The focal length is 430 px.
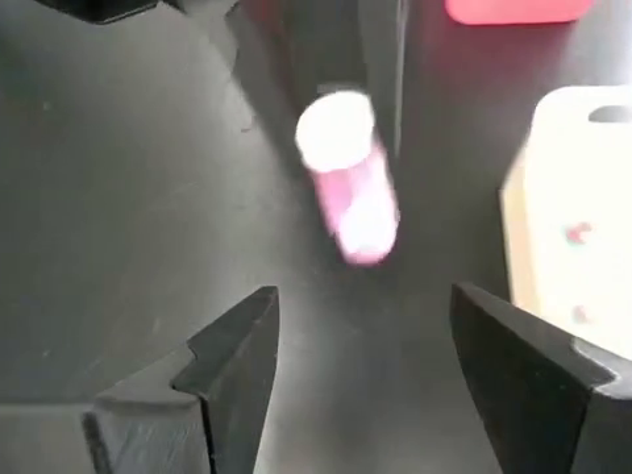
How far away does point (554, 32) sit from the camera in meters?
0.337

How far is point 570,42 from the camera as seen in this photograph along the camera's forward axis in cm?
33.3

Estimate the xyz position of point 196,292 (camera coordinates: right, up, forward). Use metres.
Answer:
(-0.078, -0.037, 0.285)

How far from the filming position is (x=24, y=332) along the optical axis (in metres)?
0.284

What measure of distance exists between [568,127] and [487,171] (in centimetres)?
6.0

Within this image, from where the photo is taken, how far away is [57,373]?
0.274 metres

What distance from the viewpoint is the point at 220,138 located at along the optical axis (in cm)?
32.3

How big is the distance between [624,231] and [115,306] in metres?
0.342

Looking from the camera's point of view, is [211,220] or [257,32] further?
[211,220]

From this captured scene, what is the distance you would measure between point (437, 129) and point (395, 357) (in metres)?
0.167

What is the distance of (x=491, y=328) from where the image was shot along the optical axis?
3.26 inches

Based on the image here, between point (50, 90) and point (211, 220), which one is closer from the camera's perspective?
point (211, 220)

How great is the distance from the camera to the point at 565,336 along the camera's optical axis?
74mm

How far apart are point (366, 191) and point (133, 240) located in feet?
0.734

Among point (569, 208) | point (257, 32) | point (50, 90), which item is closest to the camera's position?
point (257, 32)

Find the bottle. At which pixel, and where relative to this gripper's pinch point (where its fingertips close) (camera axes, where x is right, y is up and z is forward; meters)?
(349, 178), offset (-0.005, 0.035, 0.015)

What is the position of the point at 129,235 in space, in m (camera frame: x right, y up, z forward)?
(-0.129, 0.001, 0.302)

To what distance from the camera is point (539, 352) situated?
0.223ft
